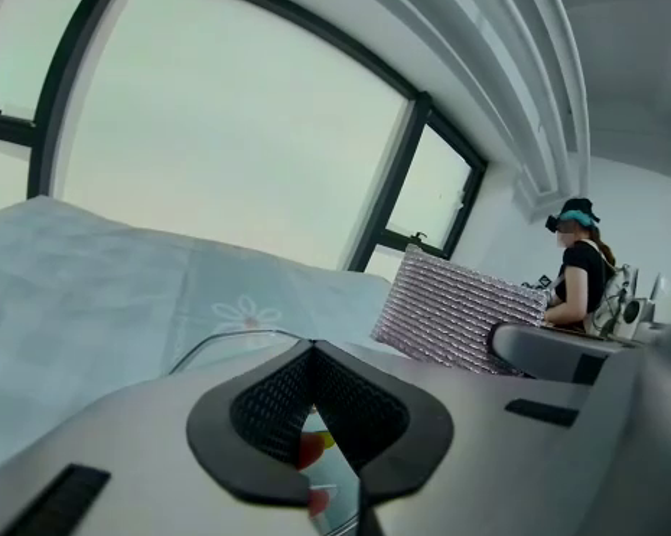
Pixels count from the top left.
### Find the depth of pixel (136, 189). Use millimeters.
I'd say 681 millimeters.

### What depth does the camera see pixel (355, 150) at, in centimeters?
It's about 107.2 centimeters away.

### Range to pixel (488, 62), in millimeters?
About 730 millimeters from the camera.

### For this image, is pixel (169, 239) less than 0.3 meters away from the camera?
no

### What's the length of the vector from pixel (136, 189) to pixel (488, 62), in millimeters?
1872 millimeters or so.

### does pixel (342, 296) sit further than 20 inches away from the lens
yes

